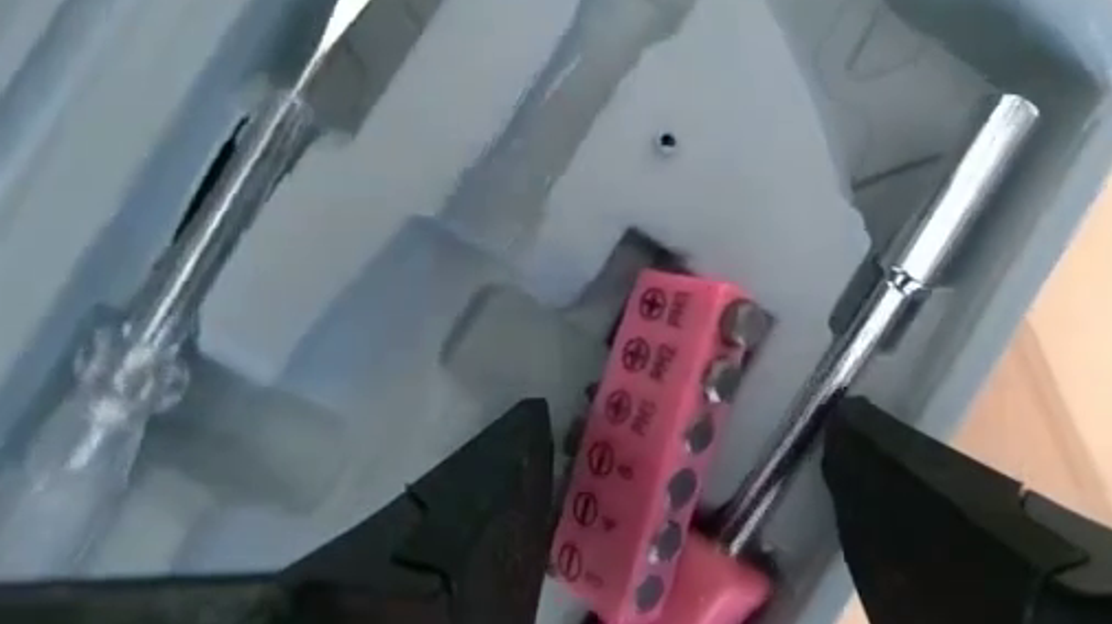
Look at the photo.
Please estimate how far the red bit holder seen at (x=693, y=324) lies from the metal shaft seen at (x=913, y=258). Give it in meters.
0.038 meters.
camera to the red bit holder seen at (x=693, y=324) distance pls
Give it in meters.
0.102 meters.
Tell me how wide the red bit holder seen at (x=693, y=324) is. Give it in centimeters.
1.9 centimeters.
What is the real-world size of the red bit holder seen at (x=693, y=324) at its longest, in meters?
0.050 meters.
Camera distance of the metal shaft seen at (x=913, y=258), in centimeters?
11.1 centimeters.
